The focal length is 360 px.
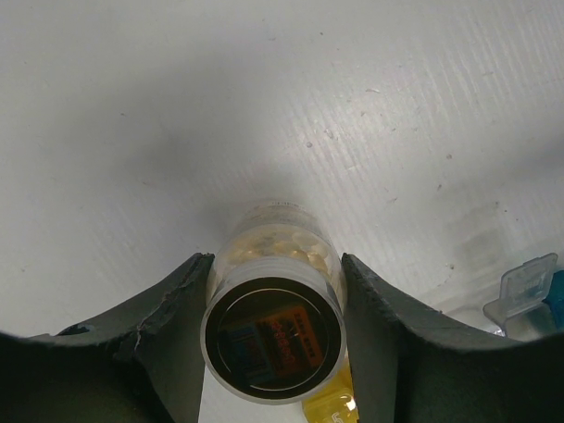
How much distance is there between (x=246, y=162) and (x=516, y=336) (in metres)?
0.173

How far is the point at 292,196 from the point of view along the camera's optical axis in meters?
0.193

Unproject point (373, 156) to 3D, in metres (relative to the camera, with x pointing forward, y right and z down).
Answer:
(0.192, 0.048, -0.029)

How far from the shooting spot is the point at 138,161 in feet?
0.604

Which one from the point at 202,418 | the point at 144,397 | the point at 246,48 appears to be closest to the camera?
the point at 144,397

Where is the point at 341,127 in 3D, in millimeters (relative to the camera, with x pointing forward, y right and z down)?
(188, 30, -43)

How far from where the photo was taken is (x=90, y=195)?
185 mm

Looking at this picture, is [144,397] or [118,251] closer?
[144,397]

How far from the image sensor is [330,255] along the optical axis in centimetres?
12.8

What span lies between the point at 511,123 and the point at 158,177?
189mm

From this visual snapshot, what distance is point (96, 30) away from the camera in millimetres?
171

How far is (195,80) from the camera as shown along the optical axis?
0.179 meters

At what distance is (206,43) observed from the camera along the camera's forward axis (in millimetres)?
176

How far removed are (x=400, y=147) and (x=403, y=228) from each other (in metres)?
0.044

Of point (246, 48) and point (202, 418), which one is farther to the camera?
point (202, 418)

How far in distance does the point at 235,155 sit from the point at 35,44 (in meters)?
0.107

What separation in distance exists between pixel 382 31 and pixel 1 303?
0.246 m

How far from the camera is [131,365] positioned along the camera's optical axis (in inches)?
2.58

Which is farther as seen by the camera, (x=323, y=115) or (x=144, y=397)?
(x=323, y=115)

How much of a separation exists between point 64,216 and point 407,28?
19.9 centimetres

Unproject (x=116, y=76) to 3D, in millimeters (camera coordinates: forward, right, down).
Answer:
(176, -81, -66)

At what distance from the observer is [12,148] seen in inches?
7.02

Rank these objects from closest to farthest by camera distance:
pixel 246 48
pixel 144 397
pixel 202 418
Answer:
pixel 144 397, pixel 246 48, pixel 202 418
